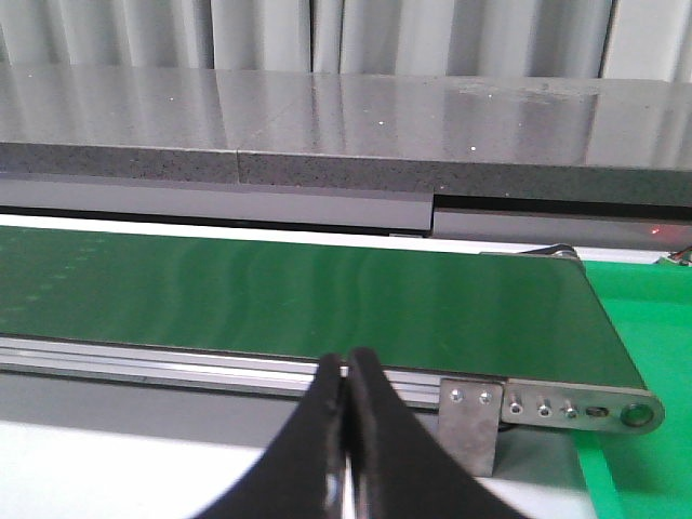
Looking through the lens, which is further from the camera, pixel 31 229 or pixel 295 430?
pixel 31 229

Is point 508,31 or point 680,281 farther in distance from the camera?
point 508,31

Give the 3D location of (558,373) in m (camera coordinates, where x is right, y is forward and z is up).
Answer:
(0.120, 0.298, -0.070)

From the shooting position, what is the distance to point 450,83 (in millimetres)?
1034

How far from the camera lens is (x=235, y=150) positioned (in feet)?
1.980

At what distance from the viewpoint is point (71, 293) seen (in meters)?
0.374

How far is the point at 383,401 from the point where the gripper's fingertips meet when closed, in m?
0.028

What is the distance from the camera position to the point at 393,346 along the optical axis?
321 mm

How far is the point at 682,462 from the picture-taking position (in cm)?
32.5

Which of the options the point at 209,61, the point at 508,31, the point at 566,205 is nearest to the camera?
the point at 566,205

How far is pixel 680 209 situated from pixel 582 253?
0.112 meters

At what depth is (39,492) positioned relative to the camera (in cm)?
31.1

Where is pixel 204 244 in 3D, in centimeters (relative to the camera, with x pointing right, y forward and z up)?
(-11.5, 44.4, 0.2)

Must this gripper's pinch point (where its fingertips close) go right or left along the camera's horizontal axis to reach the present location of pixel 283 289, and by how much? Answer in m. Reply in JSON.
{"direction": "left", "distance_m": 0.045}

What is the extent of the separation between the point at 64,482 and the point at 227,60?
1.093 meters

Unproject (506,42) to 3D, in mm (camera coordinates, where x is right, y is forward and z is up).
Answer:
(345, 1131, 431)

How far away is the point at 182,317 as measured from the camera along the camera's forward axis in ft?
1.143

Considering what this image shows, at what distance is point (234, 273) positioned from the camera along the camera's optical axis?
1.315 ft

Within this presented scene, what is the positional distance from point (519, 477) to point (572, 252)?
0.190 metres

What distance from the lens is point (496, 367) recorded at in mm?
303

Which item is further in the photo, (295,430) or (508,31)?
(508,31)

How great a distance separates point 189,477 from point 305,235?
35.0cm

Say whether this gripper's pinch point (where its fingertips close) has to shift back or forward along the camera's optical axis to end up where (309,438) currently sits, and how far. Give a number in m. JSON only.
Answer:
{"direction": "back", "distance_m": 0.037}

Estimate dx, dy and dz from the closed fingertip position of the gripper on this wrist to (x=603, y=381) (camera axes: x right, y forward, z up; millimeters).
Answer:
(139, 175, -41)

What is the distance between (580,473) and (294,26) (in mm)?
1083

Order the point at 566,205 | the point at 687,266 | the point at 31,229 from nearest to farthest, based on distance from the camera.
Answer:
the point at 31,229
the point at 687,266
the point at 566,205

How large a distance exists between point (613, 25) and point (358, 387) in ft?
3.833
